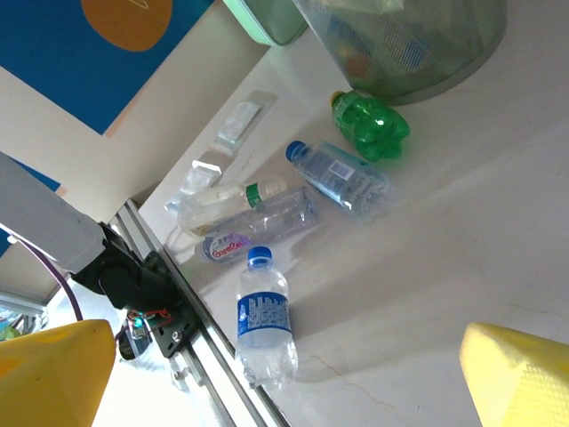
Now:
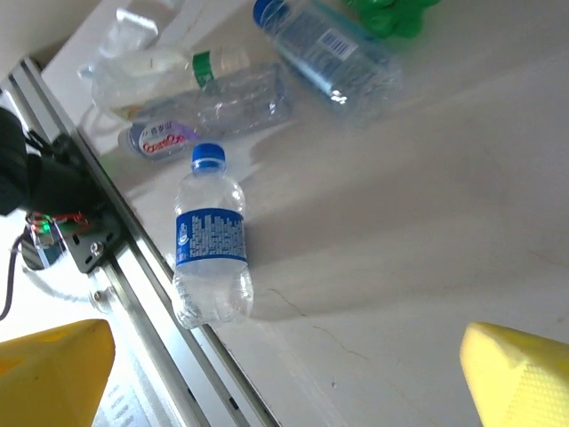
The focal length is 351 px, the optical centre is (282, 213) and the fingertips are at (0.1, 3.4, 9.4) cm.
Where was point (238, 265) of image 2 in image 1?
[284, 334]
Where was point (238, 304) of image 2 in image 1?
[285, 364]
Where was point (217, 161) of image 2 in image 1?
[266, 258]
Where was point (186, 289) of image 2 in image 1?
[245, 354]
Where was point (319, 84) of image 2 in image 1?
[333, 197]
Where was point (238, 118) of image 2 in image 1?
[280, 226]
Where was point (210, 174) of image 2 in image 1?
[261, 268]
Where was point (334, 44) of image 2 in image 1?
[339, 170]
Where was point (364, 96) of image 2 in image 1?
[366, 201]
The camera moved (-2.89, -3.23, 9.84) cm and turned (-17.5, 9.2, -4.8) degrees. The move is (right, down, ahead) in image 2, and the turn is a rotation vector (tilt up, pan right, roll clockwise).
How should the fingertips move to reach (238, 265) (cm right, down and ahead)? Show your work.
In image 1: (284, 334)
Lens distortion: small
Without the rotation = (284, 334) rotated by (17.5, -9.2, 4.8) degrees = (223, 220)
Disparity in y = 220 − 265 = -45 px
Pixels from centre = 220 − 213 = 7 px
Depth = (focal length × move down − pixels from centre × move ahead) / disparity = (351 × (-3.23) − 7 × 9.84) / (-45) = (-1133.73 − 68.88) / (-45) = -1202.61 / (-45) = 26.7 cm
Right of the camera = (x − centre x) × depth / focal length = (238 − 282) × 26.7 / 351 = -3.3 cm
Down from the camera = (y − centre y) × depth / focal length = (265 − 213) × 26.7 / 351 = 4.0 cm
Offset = (right, down, depth) − fingertips = (-3.3, 4.0, 26.7) − (0.1, 3.4, 9.4) = (-3.4, 0.6, 17.3) cm
If I closed now, would that point be between the fingertips? no
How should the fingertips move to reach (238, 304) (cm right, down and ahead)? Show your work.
In image 1: (285, 364)
Lens distortion: small
Without the rotation = (285, 364) rotated by (17.5, -9.2, 4.8) degrees = (222, 247)
Disparity in y = 247 − 304 = -57 px
Pixels from centre = 247 − 213 = 34 px
Depth = (focal length × move down − pixels from centre × move ahead) / disparity = (351 × (-3.23) − 34 × 9.84) / (-57) = (-1133.73 − 334.56) / (-57) = -1468.29 / (-57) = 25.8 cm
Right of the camera = (x − centre x) × depth / focal length = (238 − 282) × 25.8 / 351 = -3.2 cm
Down from the camera = (y − centre y) × depth / focal length = (304 − 213) × 25.8 / 351 = 6.7 cm
Offset = (right, down, depth) − fingertips = (-3.2, 6.7, 25.8) − (0.1, 3.4, 9.4) = (-3.3, 3.3, 16.4) cm
If I closed now, would that point be between the fingertips? no
